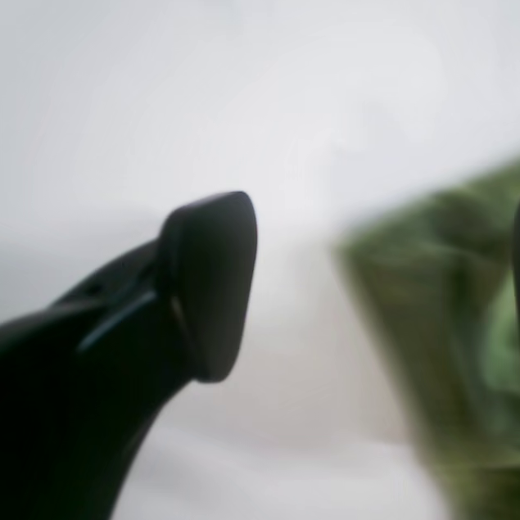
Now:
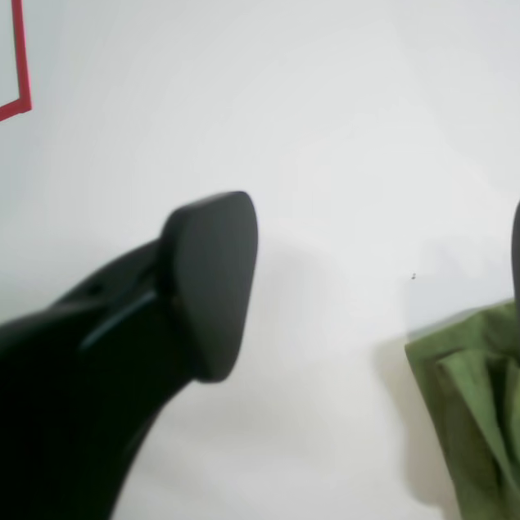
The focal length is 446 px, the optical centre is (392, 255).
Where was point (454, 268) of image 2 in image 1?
[407, 119]
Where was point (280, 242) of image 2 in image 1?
[166, 97]
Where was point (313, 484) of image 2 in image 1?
[234, 410]
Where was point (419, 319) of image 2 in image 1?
[361, 194]
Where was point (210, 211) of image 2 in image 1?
on the gripper
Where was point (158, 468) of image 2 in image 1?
hidden
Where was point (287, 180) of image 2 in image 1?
[168, 4]
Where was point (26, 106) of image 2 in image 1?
out of view
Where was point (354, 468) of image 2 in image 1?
[285, 388]
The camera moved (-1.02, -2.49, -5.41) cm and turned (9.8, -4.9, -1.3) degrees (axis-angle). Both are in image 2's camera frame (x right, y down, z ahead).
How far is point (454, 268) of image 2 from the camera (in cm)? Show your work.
Match in image 1: (407, 119)
Lens distortion: small
Without the rotation = (407, 119) rotated by (-9.8, 4.9, 1.3) degrees = (446, 199)
Disparity in y = 199 - 268 = -69 px
Pixels from centre = 199 - 255 = -56 px
Depth = (focal length * move down - pixels from centre * move ahead) / disparity = (446 * (-2.49) - (-56) * (-5.41)) / (-69) = (-1110.54 - 302.96) / (-69) = -1413.5 / (-69) = 20.5 cm
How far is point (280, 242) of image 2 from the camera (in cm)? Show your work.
Match in image 1: (166, 97)
Lens distortion: small
Without the rotation = (166, 97) rotated by (-9.8, 4.9, 1.3) degrees = (223, 179)
Disparity in y = 179 - 242 = -63 px
Pixels from centre = 179 - 255 = -76 px
Depth = (focal length * move down - pixels from centre * move ahead) / disparity = (446 * (-2.49) - (-76) * (-5.41)) / (-63) = (-1110.54 - 411.16) / (-63) = -1521.7 / (-63) = 24.2 cm
